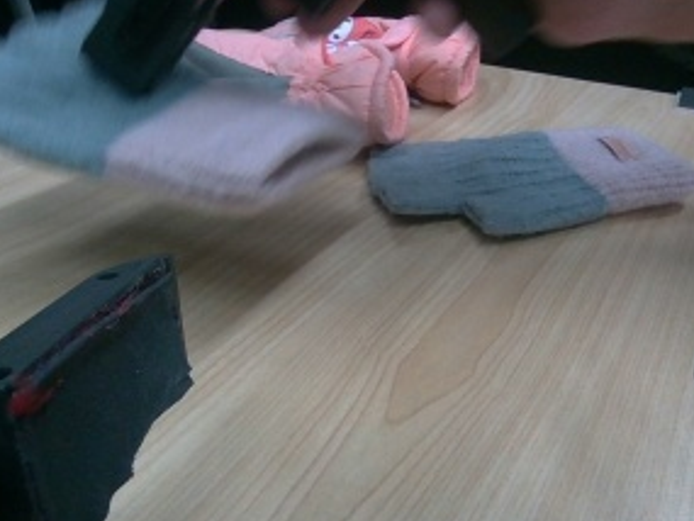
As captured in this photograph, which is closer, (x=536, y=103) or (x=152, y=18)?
(x=152, y=18)

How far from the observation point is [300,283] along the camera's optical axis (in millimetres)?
219

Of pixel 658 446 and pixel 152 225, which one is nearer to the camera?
pixel 658 446

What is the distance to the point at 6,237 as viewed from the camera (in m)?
0.263

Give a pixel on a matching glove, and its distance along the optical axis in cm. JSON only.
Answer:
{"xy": [534, 183], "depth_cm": 25.8}

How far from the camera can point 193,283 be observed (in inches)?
8.79

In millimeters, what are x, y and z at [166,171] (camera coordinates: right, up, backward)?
(-55, 27, -167)

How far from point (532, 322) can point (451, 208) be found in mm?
75

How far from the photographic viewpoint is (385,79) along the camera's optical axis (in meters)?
0.297

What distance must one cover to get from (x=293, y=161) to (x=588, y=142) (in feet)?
0.638

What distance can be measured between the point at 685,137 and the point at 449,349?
0.255 metres

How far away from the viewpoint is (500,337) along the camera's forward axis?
0.185 m

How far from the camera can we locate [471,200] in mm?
247

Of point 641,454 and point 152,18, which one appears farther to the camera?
point 152,18

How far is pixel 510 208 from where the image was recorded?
0.791 ft

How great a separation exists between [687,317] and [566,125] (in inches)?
7.73

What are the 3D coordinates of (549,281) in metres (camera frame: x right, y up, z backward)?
(0.082, -0.008, -0.209)

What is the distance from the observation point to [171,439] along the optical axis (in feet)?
0.525
